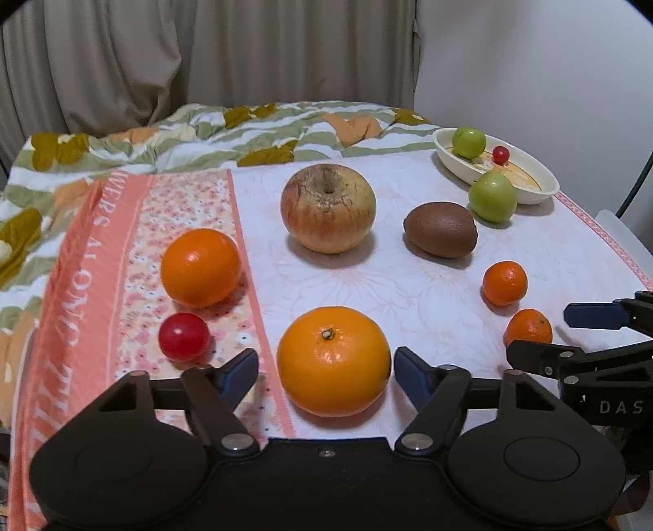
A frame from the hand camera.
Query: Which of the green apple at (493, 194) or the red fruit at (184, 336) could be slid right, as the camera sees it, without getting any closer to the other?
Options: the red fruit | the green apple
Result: the green apple
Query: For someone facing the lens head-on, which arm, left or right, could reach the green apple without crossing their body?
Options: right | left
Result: left
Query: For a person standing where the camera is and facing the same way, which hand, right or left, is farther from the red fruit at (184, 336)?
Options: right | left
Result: right
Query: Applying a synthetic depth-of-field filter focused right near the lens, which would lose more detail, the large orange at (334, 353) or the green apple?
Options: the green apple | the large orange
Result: the green apple
